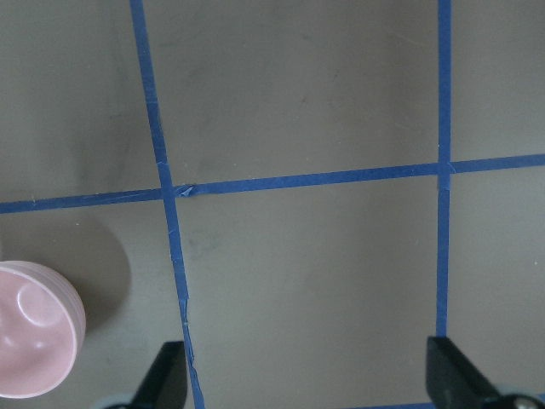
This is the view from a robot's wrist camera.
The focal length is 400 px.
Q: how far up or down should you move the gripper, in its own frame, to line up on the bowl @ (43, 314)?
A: 7 cm down.
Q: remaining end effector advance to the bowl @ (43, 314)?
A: Roughly 20 cm.
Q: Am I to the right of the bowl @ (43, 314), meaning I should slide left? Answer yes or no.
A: Yes.
